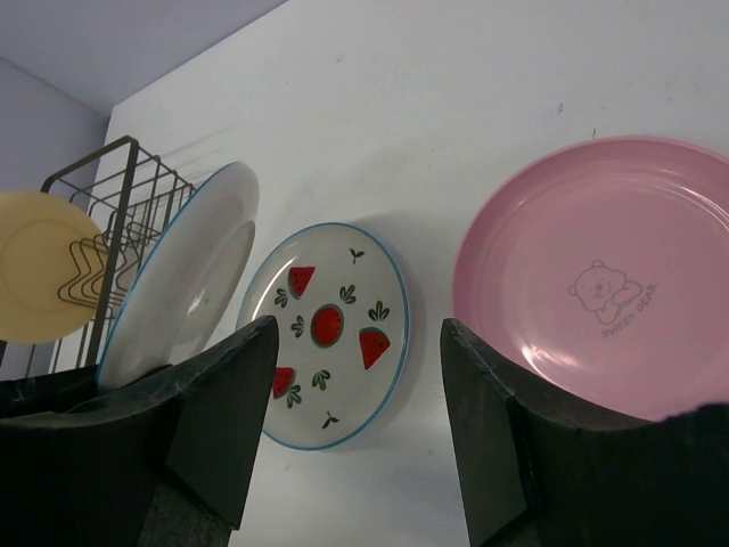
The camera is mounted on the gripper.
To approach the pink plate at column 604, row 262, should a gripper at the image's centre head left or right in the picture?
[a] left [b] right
b
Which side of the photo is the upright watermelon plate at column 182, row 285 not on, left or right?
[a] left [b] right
b
